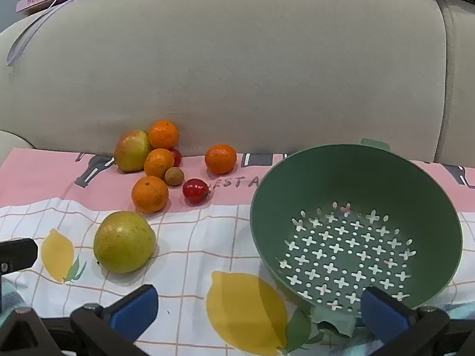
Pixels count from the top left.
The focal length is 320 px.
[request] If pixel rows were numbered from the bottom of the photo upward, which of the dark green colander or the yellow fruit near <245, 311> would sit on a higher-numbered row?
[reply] the dark green colander
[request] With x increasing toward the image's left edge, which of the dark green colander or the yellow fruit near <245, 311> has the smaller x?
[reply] the dark green colander
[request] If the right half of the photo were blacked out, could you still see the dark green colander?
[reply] no
